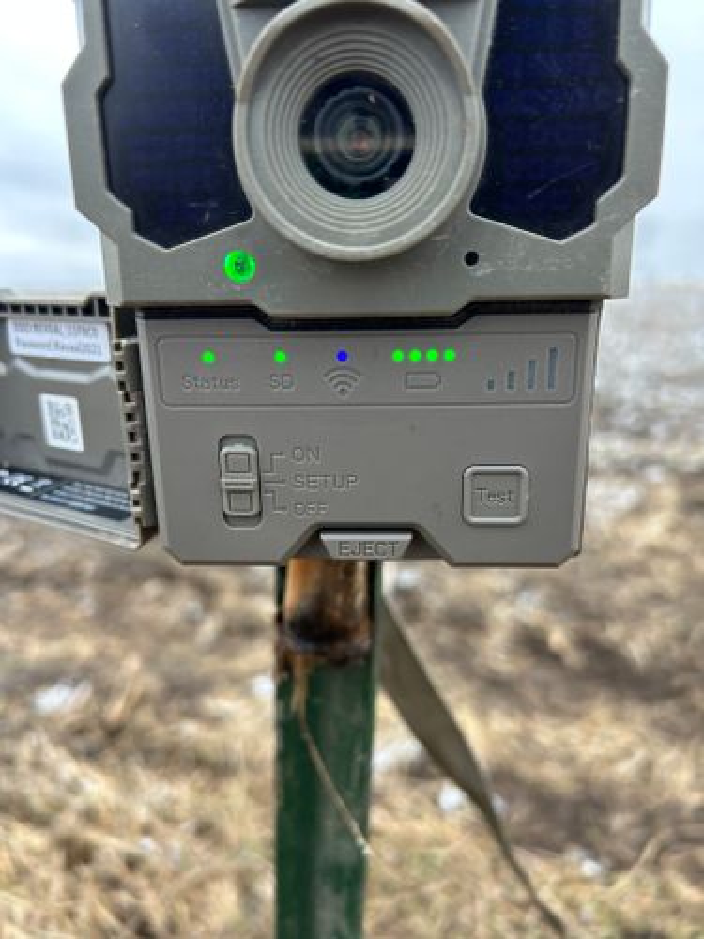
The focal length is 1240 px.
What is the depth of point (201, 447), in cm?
23.5
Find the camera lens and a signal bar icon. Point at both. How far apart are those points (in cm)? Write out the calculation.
Camera lens: at (357, 136), depth: about 21.6 cm
Signal bar icon: at (532, 374), depth: about 22.7 cm
Offset across the image: about 5.2 cm
Depth offset = 22.7 - 21.6 = 1.1 cm
Straight-line distance = sqrt(offset across the image^2 + depth offset^2) = sqrt(5.2^2 + 1.1^2) = 5.3 cm
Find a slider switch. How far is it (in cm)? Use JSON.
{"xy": [241, 479], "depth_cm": 23.4}
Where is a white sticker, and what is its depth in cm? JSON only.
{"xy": [61, 340], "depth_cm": 27.6}
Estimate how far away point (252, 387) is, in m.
0.231
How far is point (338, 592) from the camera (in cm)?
28.4
